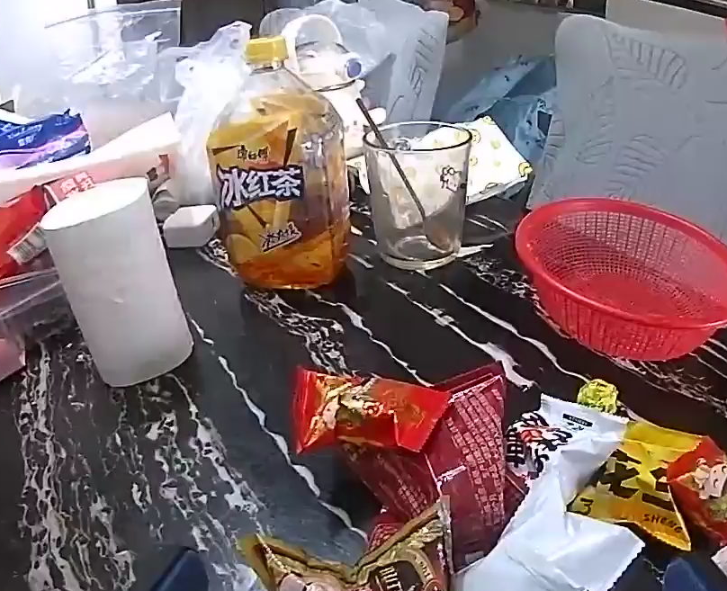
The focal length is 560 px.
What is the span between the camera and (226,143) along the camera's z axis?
38.7cm

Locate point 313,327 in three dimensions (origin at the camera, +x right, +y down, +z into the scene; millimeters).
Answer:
(-37, 23, 406)

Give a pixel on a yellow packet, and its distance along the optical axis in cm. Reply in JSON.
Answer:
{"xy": [632, 480], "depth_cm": 22.8}

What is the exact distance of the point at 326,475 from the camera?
0.958 ft

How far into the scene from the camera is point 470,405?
0.269 meters

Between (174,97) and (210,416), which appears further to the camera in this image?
(174,97)

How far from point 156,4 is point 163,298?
1.533 ft

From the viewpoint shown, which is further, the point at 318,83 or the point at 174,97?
the point at 174,97

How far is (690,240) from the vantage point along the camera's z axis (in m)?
0.398

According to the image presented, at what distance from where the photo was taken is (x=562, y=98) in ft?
2.390

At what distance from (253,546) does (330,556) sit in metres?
0.071

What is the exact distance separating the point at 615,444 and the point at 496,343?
0.512 feet

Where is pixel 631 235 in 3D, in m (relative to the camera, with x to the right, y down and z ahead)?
(0.224, -0.058, 0.431)

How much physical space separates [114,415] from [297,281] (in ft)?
0.580

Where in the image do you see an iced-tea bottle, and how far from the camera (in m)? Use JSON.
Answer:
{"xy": [281, 179], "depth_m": 0.393}

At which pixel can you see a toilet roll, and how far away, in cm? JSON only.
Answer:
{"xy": [119, 282], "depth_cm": 33.1}

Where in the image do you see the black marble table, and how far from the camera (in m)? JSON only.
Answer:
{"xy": [218, 431], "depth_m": 0.326}

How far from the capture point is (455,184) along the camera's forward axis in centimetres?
42.1

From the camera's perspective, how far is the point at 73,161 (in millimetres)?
391

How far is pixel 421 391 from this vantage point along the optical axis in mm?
276

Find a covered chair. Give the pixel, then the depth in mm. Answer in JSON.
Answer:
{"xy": [695, 143], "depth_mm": 604}

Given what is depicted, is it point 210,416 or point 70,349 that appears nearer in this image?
point 210,416

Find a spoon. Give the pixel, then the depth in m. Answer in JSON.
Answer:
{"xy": [399, 165], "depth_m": 0.409}
